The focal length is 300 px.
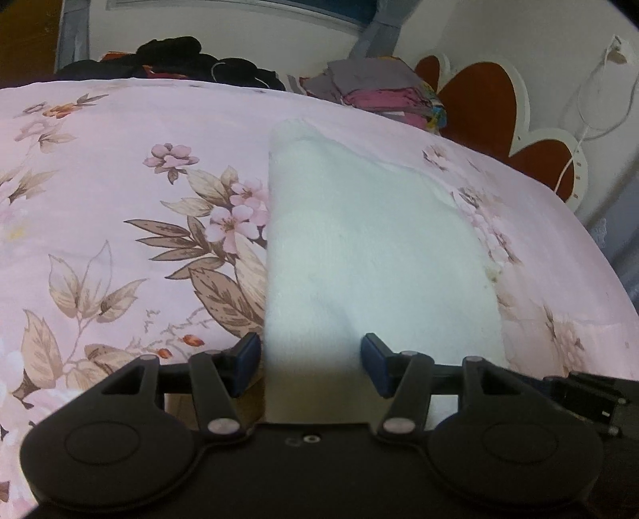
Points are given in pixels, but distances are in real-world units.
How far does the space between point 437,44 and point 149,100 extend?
6.460 ft

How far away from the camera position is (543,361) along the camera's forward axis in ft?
0.703

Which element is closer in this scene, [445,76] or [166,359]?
[166,359]

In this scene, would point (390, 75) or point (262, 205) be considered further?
point (390, 75)

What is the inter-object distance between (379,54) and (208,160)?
1795 millimetres

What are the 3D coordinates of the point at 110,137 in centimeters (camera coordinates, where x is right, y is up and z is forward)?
(-19.7, 12.8, 21.7)

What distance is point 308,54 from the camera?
4.769 feet

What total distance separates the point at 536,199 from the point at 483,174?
0.224m

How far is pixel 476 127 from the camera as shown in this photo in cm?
113.1

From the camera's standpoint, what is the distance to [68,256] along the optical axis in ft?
0.441

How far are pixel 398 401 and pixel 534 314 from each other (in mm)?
287

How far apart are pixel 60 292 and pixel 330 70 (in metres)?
1.648

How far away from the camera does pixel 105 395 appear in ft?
0.198

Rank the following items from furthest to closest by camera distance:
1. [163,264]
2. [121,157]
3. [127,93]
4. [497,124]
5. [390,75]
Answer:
[390,75] > [497,124] > [127,93] > [121,157] > [163,264]

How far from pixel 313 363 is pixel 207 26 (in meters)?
1.874

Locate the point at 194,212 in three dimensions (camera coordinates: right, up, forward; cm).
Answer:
(-8.2, 4.0, 19.2)

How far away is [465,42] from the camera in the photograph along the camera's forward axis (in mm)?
1183

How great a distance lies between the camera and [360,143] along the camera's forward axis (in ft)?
1.192

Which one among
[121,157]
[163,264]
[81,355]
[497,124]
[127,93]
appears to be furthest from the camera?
[497,124]

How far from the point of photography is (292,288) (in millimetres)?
153

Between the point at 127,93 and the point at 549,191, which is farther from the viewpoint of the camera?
the point at 549,191

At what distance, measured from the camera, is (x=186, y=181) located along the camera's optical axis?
209 millimetres

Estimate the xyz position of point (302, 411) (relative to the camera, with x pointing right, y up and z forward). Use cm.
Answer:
(-0.5, -6.6, 12.7)
